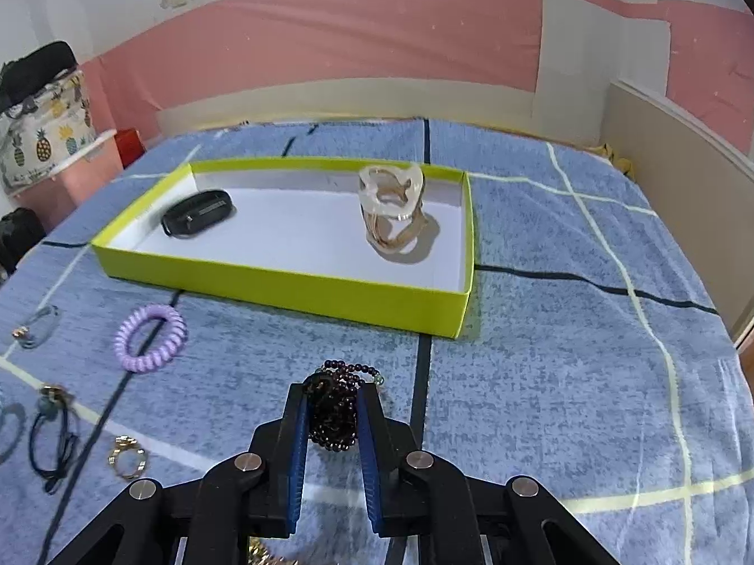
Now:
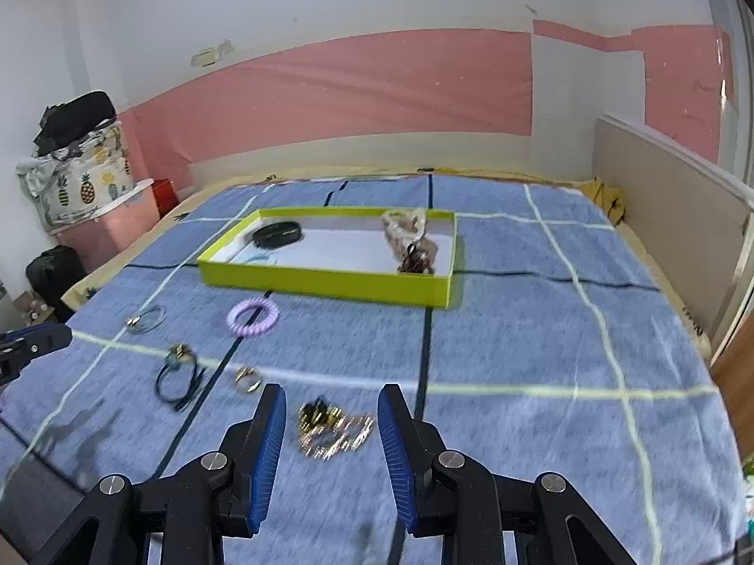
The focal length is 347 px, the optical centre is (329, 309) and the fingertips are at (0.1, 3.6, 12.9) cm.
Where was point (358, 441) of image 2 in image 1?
out of view
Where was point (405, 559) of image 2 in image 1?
out of view
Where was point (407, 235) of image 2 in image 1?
[389, 210]
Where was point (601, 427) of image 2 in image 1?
[657, 554]
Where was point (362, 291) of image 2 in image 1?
[314, 303]
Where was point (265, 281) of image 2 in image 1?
[172, 277]
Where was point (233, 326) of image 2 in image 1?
[122, 352]
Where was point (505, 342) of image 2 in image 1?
[547, 409]
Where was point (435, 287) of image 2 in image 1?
[437, 303]
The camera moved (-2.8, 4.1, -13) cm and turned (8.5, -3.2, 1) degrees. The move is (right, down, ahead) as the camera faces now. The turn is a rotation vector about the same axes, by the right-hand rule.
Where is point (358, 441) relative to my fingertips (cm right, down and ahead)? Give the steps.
Match in image 1: out of view, so can't triangulate
Estimated depth ≈ 20.7 cm
Right of the camera ≈ 1.9 cm
Down from the camera ≈ 8.4 cm
From the fingertips = (right, down, depth) - fingertips = (1.9, 8.4, 20.7) - (0.1, 3.6, 12.9) = (1.8, 4.8, 7.8) cm
Between the fingers? no
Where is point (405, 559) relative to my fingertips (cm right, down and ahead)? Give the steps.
Match in image 1: out of view, so can't triangulate
Estimated depth ≈ 14.3 cm
Right of the camera ≈ 4.0 cm
Down from the camera ≈ 13.1 cm
From the fingertips = (right, down, depth) - fingertips = (4.0, 13.1, 14.3) - (0.1, 3.6, 12.9) = (3.9, 9.5, 1.4) cm
Between the fingers? no
